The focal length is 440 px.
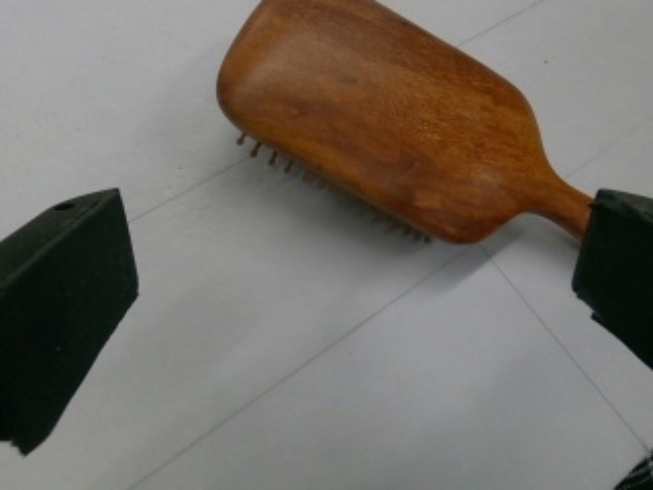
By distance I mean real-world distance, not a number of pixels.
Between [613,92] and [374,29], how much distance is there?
151mm

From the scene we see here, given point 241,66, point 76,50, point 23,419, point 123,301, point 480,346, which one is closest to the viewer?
point 23,419

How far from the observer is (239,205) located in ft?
0.659

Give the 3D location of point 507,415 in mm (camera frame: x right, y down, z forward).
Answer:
(73, 69, 179)

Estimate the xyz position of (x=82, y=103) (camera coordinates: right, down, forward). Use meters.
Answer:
(-0.118, -0.068, 0.212)

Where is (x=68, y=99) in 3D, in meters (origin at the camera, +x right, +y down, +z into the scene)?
(-0.124, -0.070, 0.212)

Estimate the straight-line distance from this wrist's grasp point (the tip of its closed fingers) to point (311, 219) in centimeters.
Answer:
9.5

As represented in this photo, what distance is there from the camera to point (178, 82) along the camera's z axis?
0.724ft

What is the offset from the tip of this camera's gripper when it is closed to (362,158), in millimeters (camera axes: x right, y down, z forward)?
(9, -28, 59)

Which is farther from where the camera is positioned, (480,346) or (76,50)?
(76,50)

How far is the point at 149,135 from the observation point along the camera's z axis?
0.686ft

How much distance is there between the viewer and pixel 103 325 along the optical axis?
0.079m

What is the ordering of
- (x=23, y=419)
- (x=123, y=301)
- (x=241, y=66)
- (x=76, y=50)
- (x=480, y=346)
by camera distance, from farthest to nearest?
(x=76, y=50) > (x=480, y=346) > (x=241, y=66) > (x=123, y=301) > (x=23, y=419)

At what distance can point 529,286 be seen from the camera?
0.199 meters

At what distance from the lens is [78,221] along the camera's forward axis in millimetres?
73

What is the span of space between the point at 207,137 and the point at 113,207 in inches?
5.45

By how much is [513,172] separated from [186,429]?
0.527 ft

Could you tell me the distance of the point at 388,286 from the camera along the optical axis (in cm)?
19.3

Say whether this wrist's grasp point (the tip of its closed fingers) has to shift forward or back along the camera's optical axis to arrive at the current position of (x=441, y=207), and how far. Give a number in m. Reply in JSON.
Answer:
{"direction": "forward", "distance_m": 0.061}

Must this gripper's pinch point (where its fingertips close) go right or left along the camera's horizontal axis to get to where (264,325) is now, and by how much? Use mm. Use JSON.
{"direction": "left", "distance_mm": 30}

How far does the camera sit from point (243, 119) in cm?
16.5

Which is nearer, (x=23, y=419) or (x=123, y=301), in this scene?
(x=23, y=419)

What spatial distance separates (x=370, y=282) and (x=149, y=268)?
3.71 inches

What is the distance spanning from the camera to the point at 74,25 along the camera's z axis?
0.227 m

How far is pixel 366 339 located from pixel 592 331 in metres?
0.101

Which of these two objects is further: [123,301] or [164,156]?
[164,156]

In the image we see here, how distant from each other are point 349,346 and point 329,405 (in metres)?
0.025
